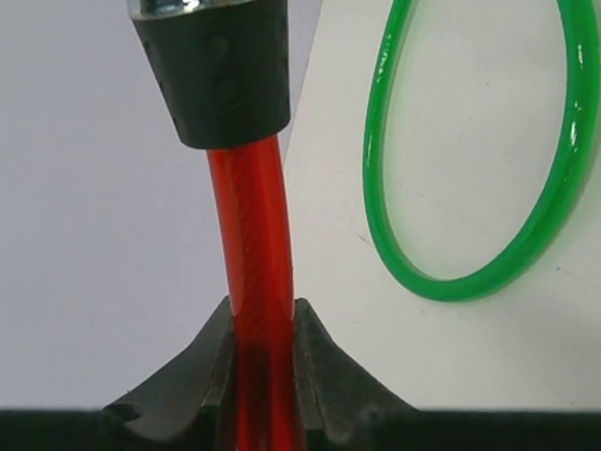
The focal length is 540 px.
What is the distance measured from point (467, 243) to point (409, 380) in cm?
9.2

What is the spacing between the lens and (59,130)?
475 millimetres

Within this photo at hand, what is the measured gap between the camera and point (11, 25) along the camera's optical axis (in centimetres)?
43.7

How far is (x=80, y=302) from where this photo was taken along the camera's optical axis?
53.3 cm

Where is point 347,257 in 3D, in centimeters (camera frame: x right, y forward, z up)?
(3.6, 41.4, -2.5)

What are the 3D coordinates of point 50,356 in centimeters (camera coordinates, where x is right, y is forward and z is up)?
(-25.6, 54.1, -13.4)

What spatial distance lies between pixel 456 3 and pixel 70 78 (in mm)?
323

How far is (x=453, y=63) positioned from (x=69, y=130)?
0.335 metres

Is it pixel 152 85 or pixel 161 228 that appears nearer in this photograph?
pixel 152 85

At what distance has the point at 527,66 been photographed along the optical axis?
269 millimetres

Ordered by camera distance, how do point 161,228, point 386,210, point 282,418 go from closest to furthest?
point 282,418 → point 386,210 → point 161,228

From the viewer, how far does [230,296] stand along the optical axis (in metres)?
0.106

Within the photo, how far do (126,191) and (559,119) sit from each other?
389 mm

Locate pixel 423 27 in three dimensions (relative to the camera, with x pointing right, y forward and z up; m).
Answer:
(0.080, 0.357, 0.128)

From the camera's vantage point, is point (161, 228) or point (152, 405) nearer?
point (152, 405)

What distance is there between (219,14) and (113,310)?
0.521 meters

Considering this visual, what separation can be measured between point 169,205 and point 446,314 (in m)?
0.321

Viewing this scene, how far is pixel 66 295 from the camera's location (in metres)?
0.526

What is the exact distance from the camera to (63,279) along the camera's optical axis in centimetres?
51.9

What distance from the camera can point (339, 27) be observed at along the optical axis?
478mm

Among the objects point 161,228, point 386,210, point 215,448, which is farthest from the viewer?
point 161,228

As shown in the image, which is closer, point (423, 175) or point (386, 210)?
point (423, 175)

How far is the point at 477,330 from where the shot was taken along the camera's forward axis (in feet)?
0.910
